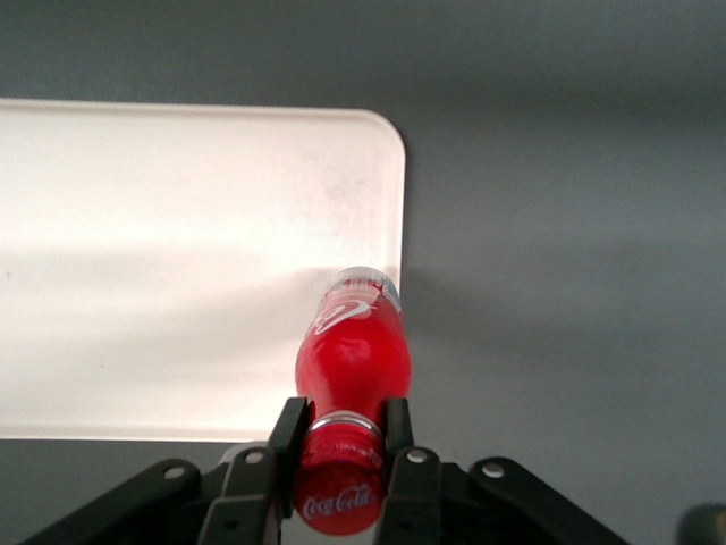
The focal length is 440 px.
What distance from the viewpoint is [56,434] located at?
14.41 inches

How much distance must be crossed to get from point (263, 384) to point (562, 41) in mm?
352

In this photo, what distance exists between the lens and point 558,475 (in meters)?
0.393

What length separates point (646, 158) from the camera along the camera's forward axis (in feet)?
1.108

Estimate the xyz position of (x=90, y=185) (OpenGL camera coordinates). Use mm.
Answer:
(-210, 66, -326)

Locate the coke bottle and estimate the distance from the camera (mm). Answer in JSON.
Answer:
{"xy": [352, 352], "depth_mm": 168}

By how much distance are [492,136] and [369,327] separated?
8.49 inches

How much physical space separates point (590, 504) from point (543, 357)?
0.158 metres

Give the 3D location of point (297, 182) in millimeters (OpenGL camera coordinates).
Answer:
(-53, 69, -331)

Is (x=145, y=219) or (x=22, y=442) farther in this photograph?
(x=22, y=442)

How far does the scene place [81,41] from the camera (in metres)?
0.307

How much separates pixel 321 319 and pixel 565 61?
0.273 meters

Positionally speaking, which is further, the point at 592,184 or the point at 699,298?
the point at 699,298

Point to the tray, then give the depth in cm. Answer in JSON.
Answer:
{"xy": [170, 262], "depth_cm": 34.0}

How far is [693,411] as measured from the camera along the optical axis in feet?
1.262

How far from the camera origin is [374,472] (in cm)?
11.6

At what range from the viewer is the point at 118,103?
0.316m

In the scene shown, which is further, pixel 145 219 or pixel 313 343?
pixel 145 219

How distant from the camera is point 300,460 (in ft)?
0.402
